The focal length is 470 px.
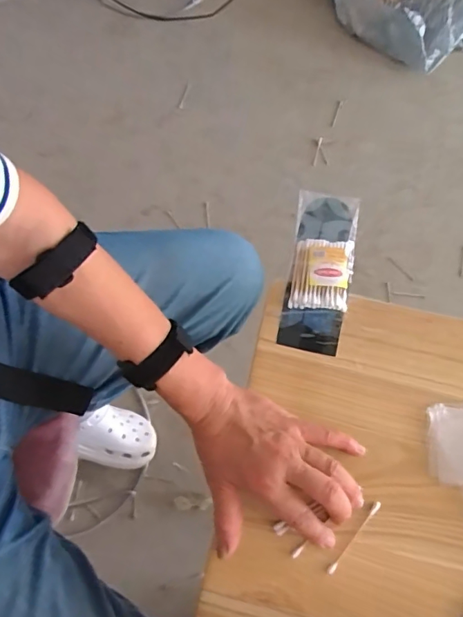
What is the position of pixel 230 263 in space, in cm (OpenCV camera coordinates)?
(-0.1, -5.4, 56.8)

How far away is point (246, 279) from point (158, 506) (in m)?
0.54

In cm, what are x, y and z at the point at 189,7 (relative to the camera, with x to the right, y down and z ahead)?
(-10.7, -75.8, 119.0)

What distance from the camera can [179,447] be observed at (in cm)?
93.1

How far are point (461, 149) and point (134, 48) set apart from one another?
0.83 metres

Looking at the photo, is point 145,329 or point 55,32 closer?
point 145,329

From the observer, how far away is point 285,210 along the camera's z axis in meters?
1.08

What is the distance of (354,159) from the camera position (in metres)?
1.10

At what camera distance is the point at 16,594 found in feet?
1.32

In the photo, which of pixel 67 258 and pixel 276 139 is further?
pixel 276 139

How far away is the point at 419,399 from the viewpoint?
45.4cm

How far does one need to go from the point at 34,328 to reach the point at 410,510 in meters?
0.39

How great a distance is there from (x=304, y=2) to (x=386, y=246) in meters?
0.69

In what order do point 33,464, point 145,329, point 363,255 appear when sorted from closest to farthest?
point 145,329 → point 33,464 → point 363,255

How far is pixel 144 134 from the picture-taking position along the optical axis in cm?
111.0

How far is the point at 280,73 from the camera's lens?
114.4cm

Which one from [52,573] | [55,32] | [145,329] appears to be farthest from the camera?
[55,32]

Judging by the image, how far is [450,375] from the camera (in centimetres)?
45.9

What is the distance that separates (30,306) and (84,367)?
0.270 feet

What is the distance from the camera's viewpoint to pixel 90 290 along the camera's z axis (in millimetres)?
352

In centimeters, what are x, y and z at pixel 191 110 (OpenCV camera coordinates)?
(-9.6, -47.7, 113.9)

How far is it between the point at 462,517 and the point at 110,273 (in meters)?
0.37

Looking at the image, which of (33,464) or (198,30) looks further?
(198,30)
